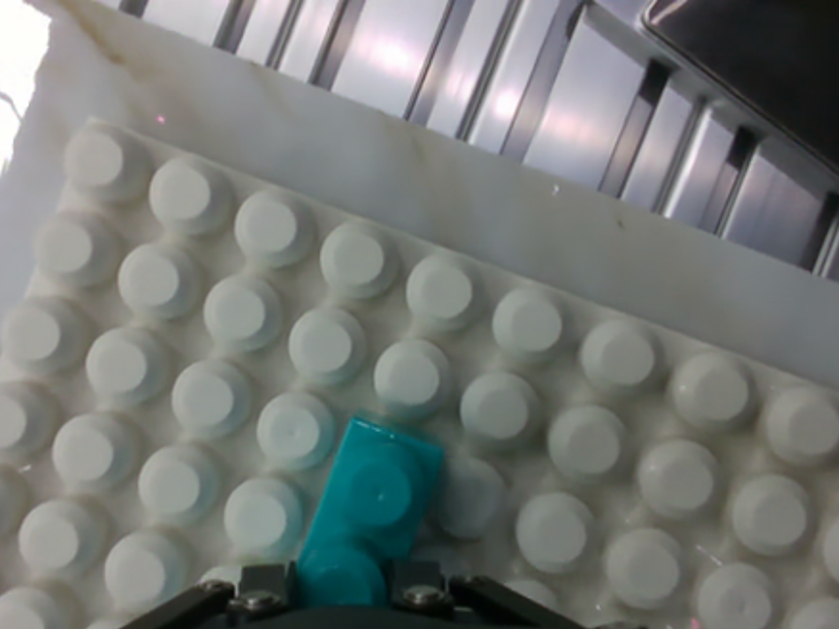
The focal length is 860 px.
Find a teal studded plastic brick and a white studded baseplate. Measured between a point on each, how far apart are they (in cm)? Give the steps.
Teal studded plastic brick: at (385, 463), depth ≈ 22.6 cm
White studded baseplate: at (692, 497), depth ≈ 29.5 cm
Gap in the image plane ≈ 10.8 cm
Depth gap = 29.5 - 22.6 = 6.9 cm
Straight-line distance = √(gap in the image plane² + depth gap²) = √(10.8² + 6.9²) = 12.8 cm
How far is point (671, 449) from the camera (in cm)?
29.4
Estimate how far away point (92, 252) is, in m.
0.30
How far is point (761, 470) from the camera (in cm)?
29.9
